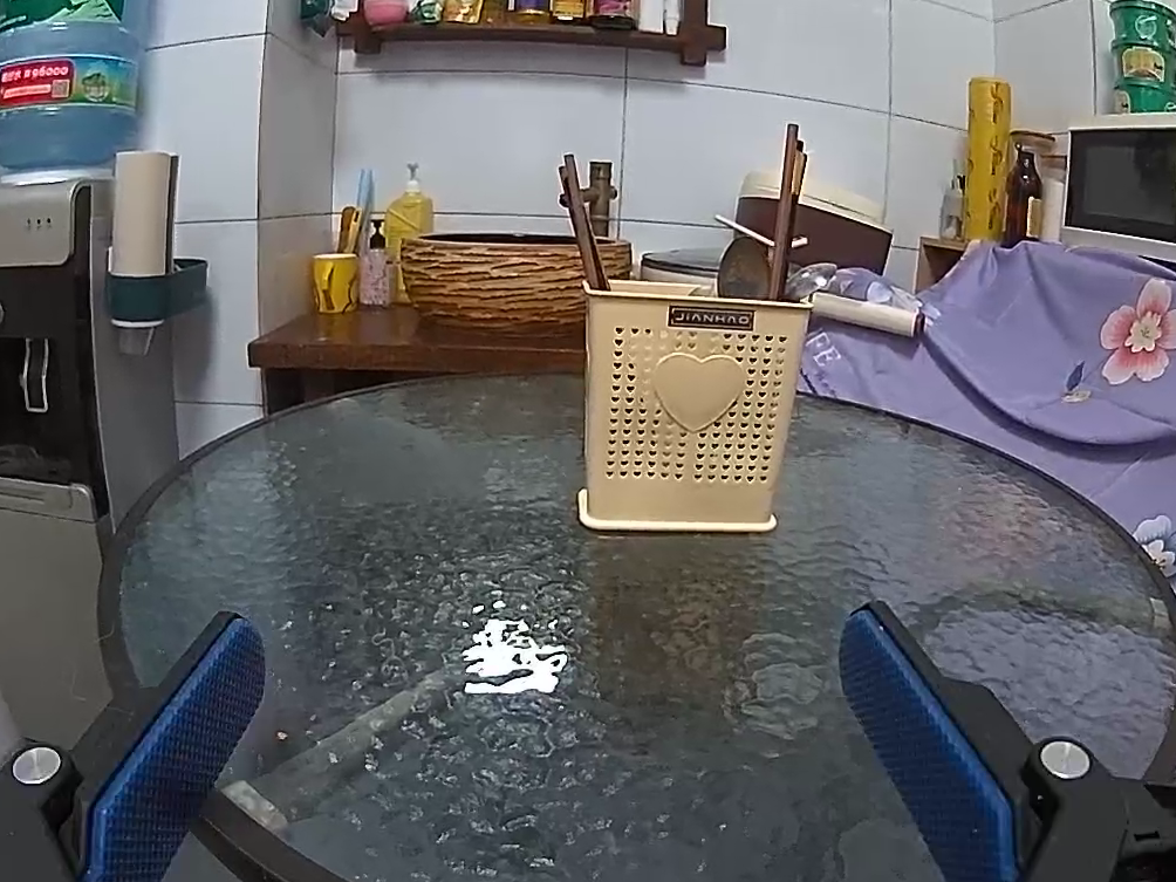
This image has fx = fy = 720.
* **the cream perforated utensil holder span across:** 13.2 cm
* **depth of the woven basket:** 103.1 cm
